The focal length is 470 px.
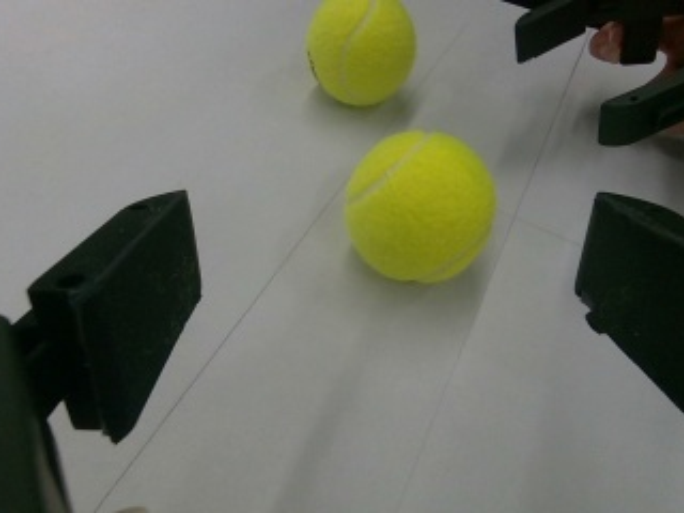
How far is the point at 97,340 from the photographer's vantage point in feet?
0.227

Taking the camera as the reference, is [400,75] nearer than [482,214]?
No

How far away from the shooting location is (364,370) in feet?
0.638

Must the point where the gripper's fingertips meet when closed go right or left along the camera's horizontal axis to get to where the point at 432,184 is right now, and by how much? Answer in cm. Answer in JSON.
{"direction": "right", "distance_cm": 2.6}

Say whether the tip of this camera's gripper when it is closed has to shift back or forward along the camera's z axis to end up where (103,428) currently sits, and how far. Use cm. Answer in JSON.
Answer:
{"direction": "back", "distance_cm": 3.4}

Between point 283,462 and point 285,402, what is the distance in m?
0.022

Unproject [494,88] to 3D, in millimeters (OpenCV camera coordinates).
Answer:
(110, -121, 329)

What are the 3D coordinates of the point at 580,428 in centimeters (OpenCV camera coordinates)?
(9.8, 7.1, 18.6)

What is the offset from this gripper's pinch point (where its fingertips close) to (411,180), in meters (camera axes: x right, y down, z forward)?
(0.018, -0.025, 0.071)

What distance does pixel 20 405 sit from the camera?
0.177 ft

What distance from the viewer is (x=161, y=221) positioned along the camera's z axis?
0.087m

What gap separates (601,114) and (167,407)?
0.216 metres

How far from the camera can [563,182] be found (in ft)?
0.904

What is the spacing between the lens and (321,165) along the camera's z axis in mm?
267

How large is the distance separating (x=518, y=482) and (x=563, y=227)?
0.465ft

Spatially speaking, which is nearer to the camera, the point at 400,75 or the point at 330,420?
the point at 330,420

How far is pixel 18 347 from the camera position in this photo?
6.5 cm

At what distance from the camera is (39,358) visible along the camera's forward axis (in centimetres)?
6.7

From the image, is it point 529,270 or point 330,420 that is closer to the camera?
point 330,420

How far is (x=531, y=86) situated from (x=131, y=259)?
1.101 ft

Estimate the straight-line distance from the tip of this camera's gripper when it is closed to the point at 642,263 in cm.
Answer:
5.3

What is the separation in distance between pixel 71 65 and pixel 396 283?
0.255 metres

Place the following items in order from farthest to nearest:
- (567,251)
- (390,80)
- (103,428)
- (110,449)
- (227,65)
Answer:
(227,65), (390,80), (567,251), (110,449), (103,428)

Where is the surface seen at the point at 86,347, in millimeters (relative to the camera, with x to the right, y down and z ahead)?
(-37, 13, 68)

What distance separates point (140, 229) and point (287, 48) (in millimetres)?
295

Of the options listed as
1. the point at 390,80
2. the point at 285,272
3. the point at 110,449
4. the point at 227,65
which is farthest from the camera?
the point at 227,65

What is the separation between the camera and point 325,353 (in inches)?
7.80
